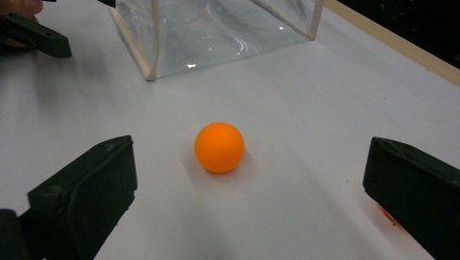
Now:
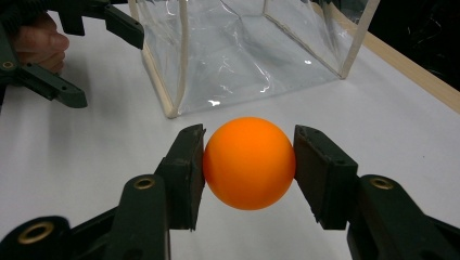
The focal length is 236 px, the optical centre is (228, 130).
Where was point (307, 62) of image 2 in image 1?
[279, 28]
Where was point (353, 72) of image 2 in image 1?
[321, 34]
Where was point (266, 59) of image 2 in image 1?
[239, 26]
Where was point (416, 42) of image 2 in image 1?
[388, 19]
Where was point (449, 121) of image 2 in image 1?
[407, 70]
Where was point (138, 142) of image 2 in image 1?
[120, 102]
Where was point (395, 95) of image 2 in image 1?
[360, 52]
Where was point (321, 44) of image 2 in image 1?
[291, 12]
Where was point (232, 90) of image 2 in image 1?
[207, 54]
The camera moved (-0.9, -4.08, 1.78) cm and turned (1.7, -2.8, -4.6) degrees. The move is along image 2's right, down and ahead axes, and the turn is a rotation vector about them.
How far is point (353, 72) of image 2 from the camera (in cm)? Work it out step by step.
Match in image 1: (321, 34)
Lens distortion: small
Corrected for the turn = (321, 34) rotated by (-1.7, 2.8, 4.6) degrees = (341, 48)
Parallax in y = 48 − 72 = -24 px
Pixels from centre = 48 − 130 = -82 px
Depth = (focal length × move down − pixels from centre × move ahead) / parallax = (236 × (-4.08) − (-82) × 1.78) / (-24) = (-962.88 − (-145.96)) / (-24) = -816.92 / (-24) = 34.0 cm
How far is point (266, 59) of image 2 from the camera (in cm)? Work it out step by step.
Match in image 1: (239, 26)
Lens distortion: small
Corrected for the turn = (239, 26) rotated by (-1.7, 2.8, 4.6) degrees = (258, 35)
Parallax in y = 35 − 59 = -24 px
Pixels from centre = 35 − 130 = -95 px
Depth = (focal length × move down − pixels from centre × move ahead) / parallax = (236 × (-4.08) − (-95) × 1.78) / (-24) = (-962.88 − (-169.1)) / (-24) = -793.78 / (-24) = 33.1 cm
